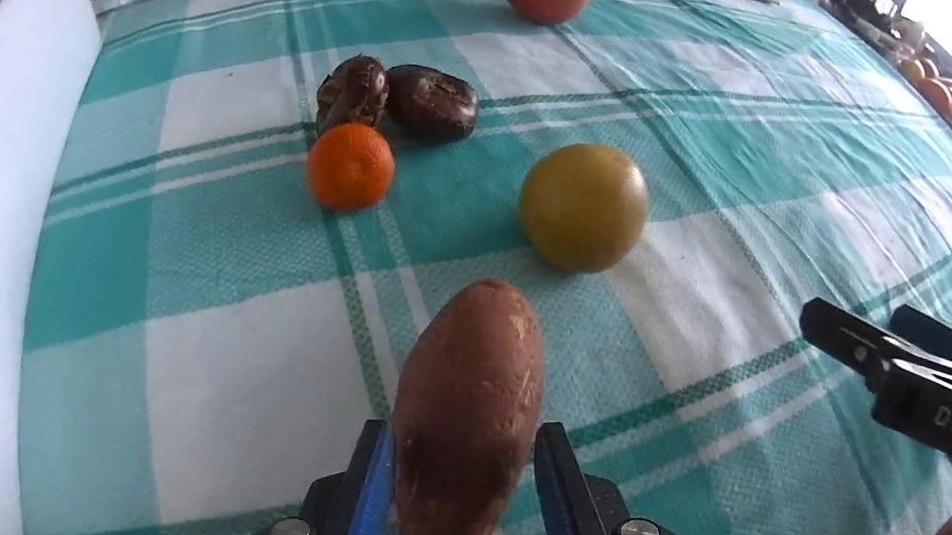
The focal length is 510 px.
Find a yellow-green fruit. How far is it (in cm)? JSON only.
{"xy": [584, 206], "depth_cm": 16.7}
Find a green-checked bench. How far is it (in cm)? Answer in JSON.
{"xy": [755, 190], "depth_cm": 24.5}
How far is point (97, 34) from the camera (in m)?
0.26
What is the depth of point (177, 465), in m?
0.14
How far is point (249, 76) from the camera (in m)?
0.25
